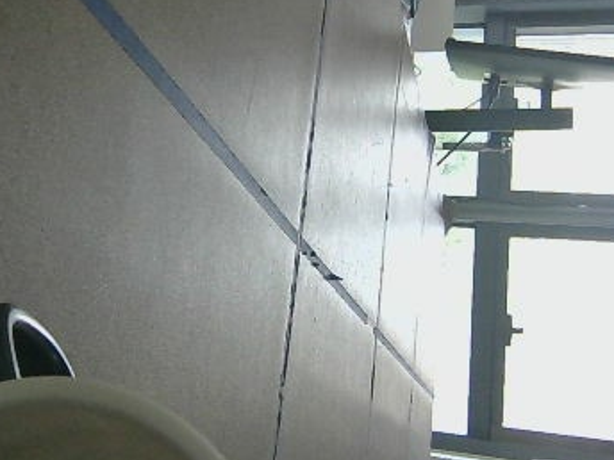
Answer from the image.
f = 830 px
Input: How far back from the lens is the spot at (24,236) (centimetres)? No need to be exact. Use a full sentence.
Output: The camera is separated from the spot at (24,236) by 26 centimetres.
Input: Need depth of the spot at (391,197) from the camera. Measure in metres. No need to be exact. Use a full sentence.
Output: Measured from the camera, the spot at (391,197) is 1.00 metres away.
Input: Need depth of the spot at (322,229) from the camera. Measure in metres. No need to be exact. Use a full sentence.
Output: Looking through the camera, the spot at (322,229) is about 0.66 metres away.
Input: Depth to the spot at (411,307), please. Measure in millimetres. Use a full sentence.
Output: The z-distance from the camera to the spot at (411,307) is 1232 millimetres.
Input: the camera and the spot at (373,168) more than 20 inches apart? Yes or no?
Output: Yes
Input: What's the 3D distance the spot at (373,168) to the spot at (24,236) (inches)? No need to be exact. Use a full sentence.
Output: The direct distance between the spot at (373,168) and the spot at (24,236) works out to 25 inches.
